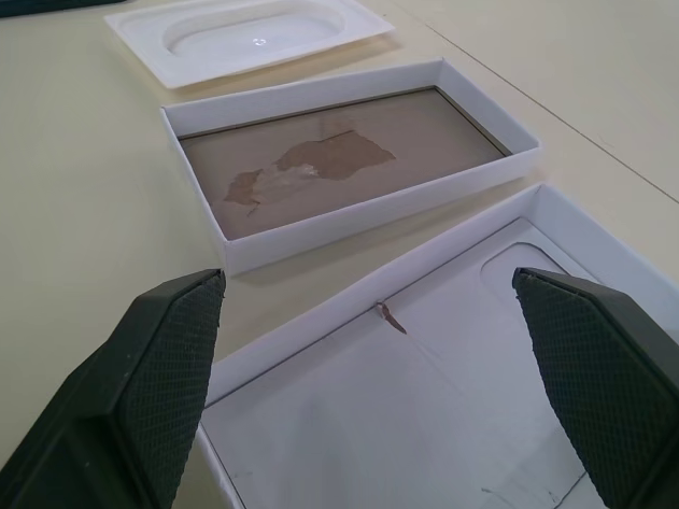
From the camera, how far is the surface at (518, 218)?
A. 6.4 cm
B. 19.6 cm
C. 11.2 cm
B. 19.6 cm

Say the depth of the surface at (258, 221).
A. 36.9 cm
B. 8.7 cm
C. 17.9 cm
C. 17.9 cm

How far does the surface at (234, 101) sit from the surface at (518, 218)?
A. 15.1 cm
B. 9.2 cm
A. 15.1 cm

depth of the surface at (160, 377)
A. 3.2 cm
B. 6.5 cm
B. 6.5 cm

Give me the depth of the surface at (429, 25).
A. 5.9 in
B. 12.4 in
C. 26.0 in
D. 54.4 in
B. 12.4 in

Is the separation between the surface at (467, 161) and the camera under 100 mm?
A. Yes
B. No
B. No

